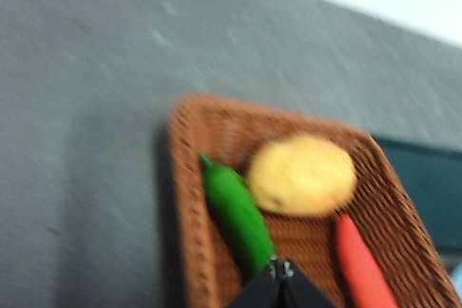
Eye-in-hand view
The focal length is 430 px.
From the camera, which is not to the left of the other, the glossy red-orange tapered toy carrot or the rounded yellow-brown potato?
the glossy red-orange tapered toy carrot
Trimming the image upward from its lower edge, which of the rounded yellow-brown potato or the glossy red-orange tapered toy carrot is the first to be trimmed off?
the glossy red-orange tapered toy carrot
Moving from the glossy red-orange tapered toy carrot to the rounded yellow-brown potato, does the horizontal pixel coordinate increase?
no
If you crop this photo a little at a time from the top edge, which of the glossy red-orange tapered toy carrot or the rounded yellow-brown potato gets cut off first?
the rounded yellow-brown potato
